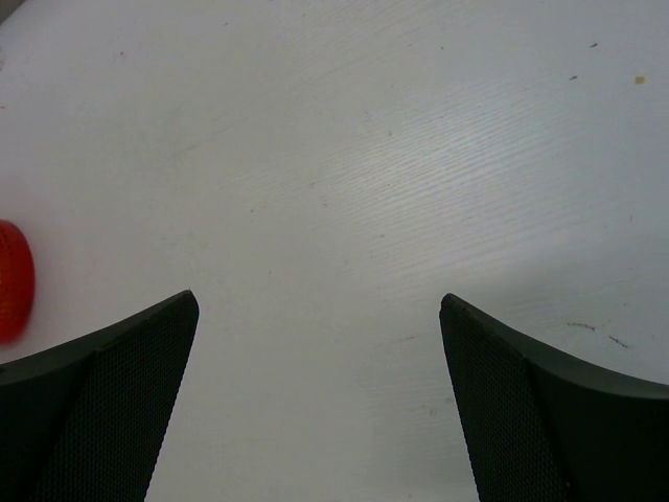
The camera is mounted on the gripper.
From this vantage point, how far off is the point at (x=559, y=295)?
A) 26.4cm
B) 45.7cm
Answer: A
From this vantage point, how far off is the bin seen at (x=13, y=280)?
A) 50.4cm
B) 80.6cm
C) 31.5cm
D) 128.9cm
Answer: A
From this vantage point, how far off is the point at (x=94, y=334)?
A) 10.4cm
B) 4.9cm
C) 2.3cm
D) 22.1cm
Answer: A
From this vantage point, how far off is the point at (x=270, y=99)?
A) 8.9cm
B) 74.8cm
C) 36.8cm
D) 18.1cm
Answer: C
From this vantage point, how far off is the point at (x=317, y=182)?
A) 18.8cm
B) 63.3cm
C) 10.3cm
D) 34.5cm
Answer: D
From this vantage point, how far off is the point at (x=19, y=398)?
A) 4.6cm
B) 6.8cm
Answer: B
